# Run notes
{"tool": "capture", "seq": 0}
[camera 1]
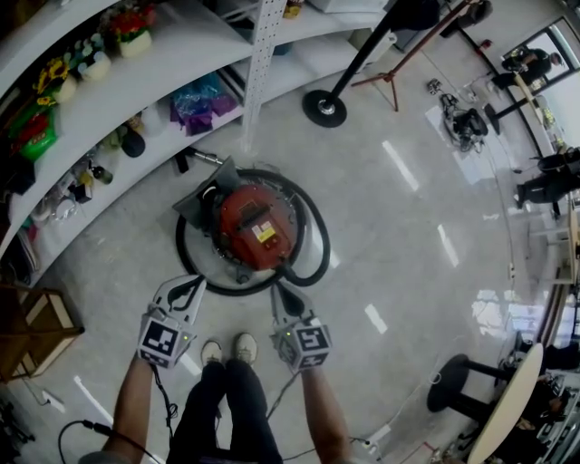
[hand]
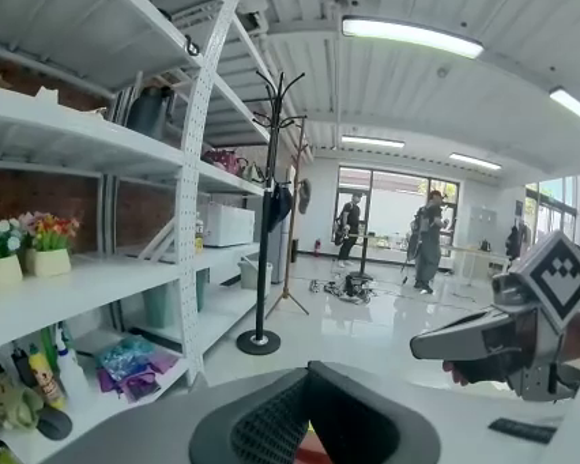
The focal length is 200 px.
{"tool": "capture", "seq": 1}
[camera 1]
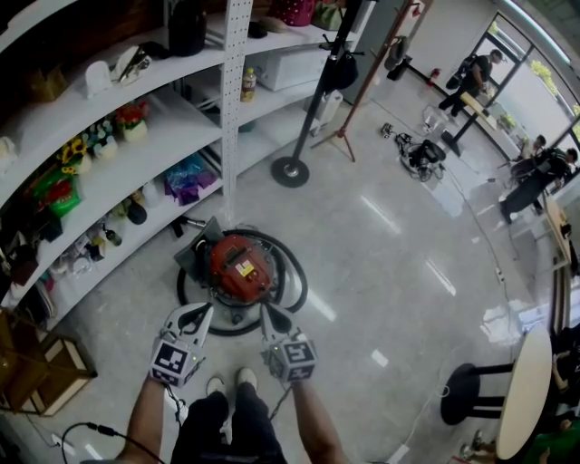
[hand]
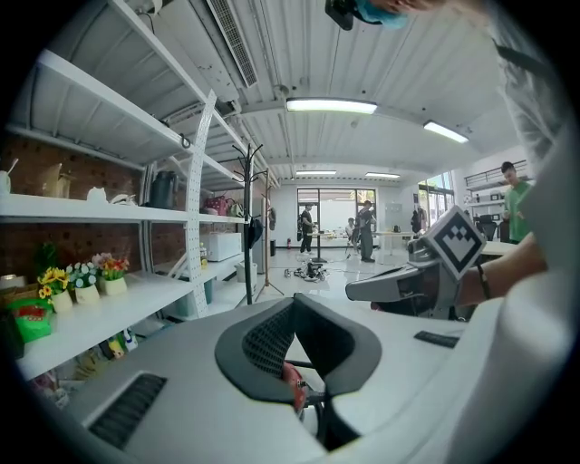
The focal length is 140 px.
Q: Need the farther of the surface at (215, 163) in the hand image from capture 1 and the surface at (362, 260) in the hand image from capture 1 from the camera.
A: The surface at (362, 260) in the hand image from capture 1.
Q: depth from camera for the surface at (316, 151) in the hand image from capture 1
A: Approx. 3.26 m.
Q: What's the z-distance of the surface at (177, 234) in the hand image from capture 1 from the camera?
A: Approx. 1.23 m.
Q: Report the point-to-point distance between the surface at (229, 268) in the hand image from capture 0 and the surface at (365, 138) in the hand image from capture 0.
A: Approx. 3.32 m.
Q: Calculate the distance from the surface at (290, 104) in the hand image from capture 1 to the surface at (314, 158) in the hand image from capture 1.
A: Approx. 2.30 m.
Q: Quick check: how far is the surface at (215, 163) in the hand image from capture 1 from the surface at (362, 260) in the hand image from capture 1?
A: Approx. 3.80 m.
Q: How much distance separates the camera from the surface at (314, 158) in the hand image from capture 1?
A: Approx. 3.50 m.
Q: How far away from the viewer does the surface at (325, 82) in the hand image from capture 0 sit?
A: Approx. 2.70 m.
